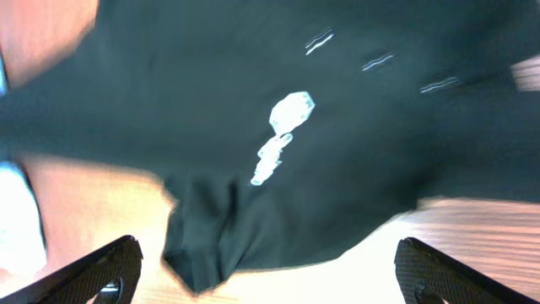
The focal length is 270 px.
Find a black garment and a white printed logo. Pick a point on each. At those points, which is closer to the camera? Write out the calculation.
Black garment: at (156, 101), depth ≈ 28.2 cm
White printed logo: at (291, 111), depth ≈ 21.8 cm
Compare the depths: 21.8 < 28.2
Answer: white printed logo
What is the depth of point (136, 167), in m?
0.312
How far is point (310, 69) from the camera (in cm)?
20.5
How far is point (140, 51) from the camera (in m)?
0.279
